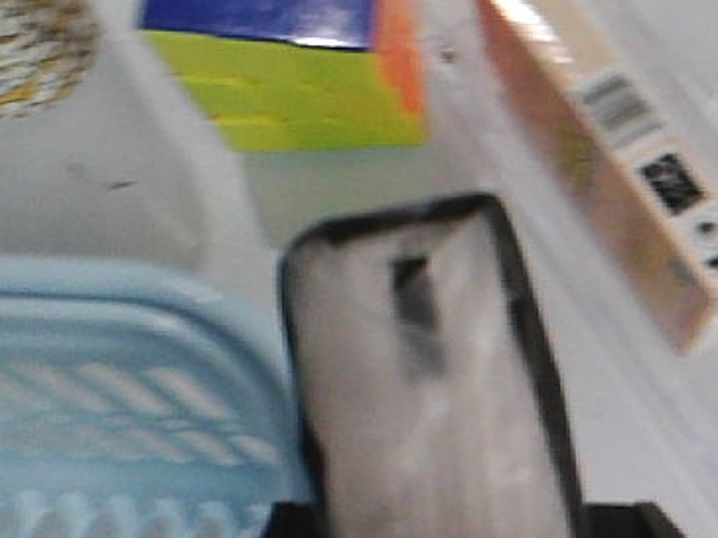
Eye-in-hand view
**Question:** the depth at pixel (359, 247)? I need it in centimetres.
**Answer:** Looks like 9.6 cm.

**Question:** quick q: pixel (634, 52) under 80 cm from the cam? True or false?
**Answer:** True

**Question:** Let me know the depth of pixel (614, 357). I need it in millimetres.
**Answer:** Maybe 400 mm.

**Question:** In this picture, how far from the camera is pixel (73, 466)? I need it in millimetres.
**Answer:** Maybe 401 mm.

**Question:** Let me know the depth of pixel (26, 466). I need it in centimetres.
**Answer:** Estimated at 40.7 cm.

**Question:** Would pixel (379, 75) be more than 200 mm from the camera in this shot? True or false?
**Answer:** True

